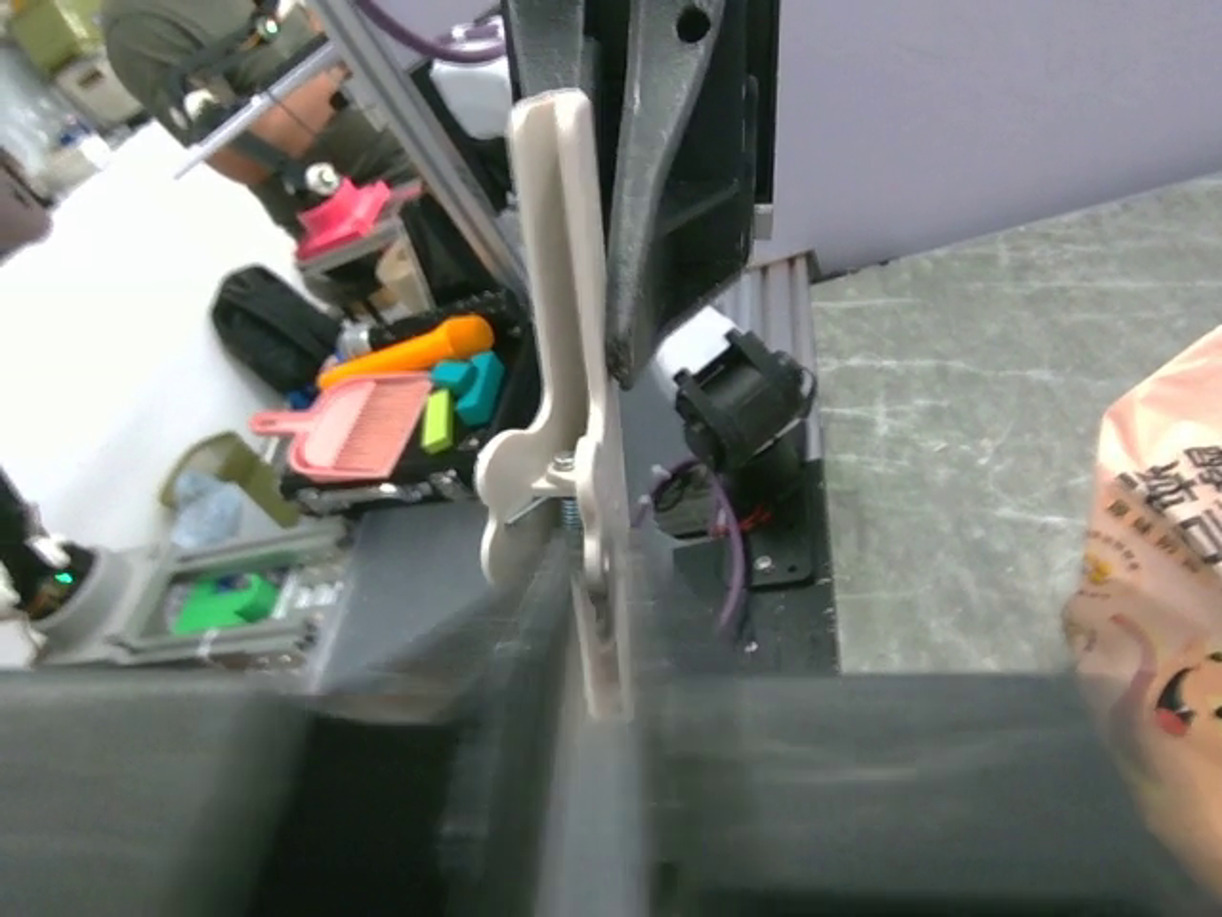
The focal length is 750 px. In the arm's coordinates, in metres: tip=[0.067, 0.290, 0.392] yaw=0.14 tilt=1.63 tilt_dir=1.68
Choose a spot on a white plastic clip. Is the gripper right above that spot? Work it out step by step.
White plastic clip: pixel (566, 457)
Where the gripper would land: (598, 547)
Offset right in the image ~ 0.004 m
Offset up in the image ~ 0.005 m
Image right, in the arm's axes = (cos(yaw), sin(yaw)) = (cos(0.14), sin(0.14)) = (0.990, 0.140)
Image up, in the arm's axes = (-sin(yaw), cos(yaw)) = (-0.140, 0.990)
Move = offset right * image right + offset up * image up = 0.004 * (0.990, 0.140) + 0.005 * (-0.140, 0.990) = (0.003, 0.006) m
New position = tip + move = (0.067, 0.290) + (0.003, 0.006) = (0.070, 0.296) m
Distance to move = sqrt(0.003**2 + 0.006**2) = 0.007 m
Lined up (within 0.02 m)? 0.007 < 0.02, so yes
